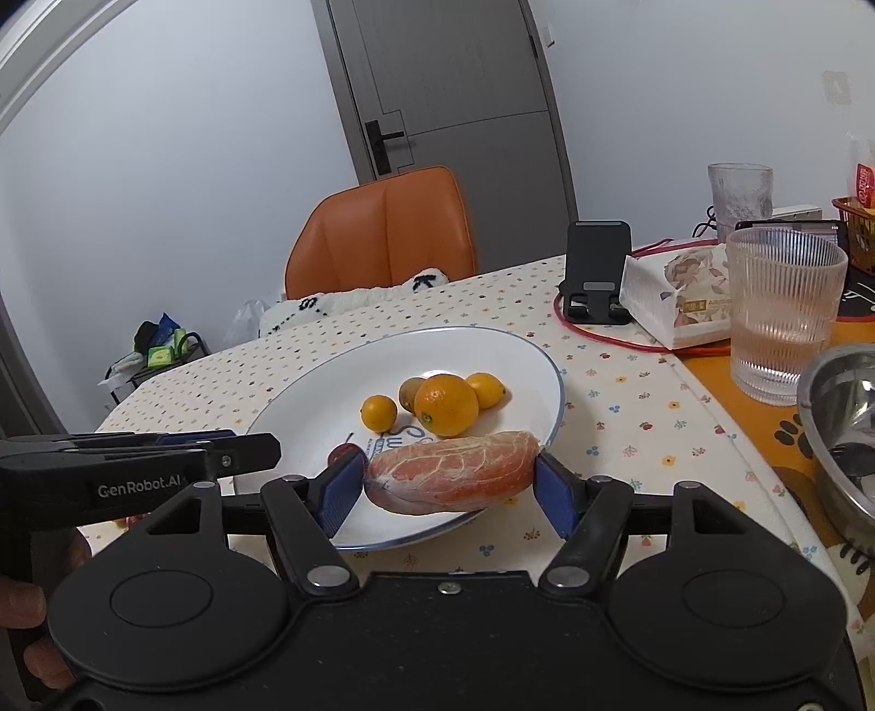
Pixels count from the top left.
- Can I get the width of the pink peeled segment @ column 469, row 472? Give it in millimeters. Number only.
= 24
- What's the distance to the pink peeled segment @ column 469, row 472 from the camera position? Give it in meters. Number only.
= 0.125
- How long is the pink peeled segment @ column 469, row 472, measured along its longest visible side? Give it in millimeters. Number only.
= 56
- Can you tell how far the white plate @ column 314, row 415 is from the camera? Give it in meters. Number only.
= 0.291
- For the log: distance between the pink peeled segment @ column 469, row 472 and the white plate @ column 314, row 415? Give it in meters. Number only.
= 0.197
